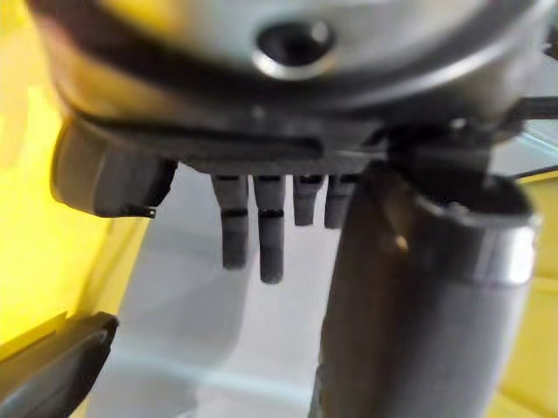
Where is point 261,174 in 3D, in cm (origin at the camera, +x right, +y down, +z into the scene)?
(-0.8, -1.3, 7.0)

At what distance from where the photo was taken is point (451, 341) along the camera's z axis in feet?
0.133

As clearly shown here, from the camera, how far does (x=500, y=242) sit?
37 mm

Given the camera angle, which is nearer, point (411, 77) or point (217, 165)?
point (411, 77)

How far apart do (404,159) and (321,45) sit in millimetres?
23

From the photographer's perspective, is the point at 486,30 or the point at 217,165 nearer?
the point at 486,30

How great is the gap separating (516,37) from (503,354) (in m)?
0.048

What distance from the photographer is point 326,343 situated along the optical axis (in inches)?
2.47

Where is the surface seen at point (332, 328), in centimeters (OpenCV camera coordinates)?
(1.0, 2.4, 6.0)

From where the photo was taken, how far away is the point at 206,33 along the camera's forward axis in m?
0.037

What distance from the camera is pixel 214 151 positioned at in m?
0.050

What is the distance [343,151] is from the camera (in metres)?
0.047

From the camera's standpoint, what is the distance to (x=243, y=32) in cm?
3.6

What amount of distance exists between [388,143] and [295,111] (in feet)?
0.058

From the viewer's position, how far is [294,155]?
4.9cm

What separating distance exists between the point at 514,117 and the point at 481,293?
0.036 meters

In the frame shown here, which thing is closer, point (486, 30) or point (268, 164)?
point (486, 30)

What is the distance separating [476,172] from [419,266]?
0.019m

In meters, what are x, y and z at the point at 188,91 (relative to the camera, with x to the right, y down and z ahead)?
(-0.015, -0.020, 0.040)

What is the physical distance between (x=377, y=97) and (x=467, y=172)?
0.80 inches

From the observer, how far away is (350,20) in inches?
1.37
